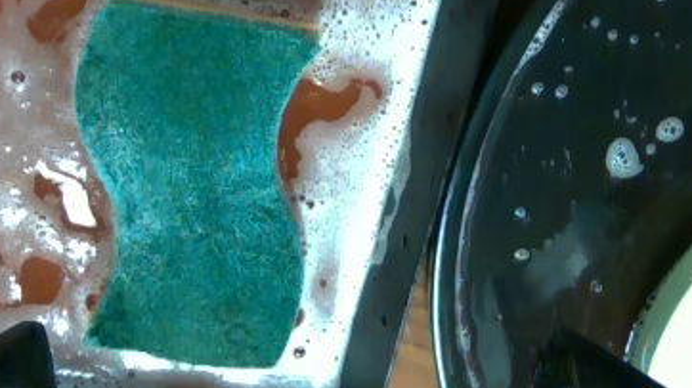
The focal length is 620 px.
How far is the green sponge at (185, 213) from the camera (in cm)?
20.4
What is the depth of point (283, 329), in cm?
21.0
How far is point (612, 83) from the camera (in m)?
0.226
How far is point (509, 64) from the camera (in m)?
0.214
